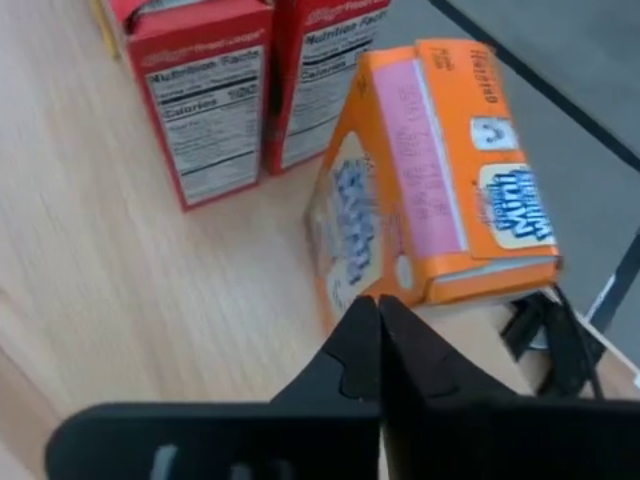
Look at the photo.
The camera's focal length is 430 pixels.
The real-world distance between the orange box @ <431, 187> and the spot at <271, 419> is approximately 8.2 centimeters.
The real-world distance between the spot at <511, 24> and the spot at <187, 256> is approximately 205.2 centimeters.
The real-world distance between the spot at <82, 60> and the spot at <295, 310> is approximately 17.6 centimeters.
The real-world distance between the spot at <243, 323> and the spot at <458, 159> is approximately 13.4 centimeters.
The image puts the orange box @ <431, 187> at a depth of 10.4 centimeters.
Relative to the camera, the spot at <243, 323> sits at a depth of 20.3 centimeters.
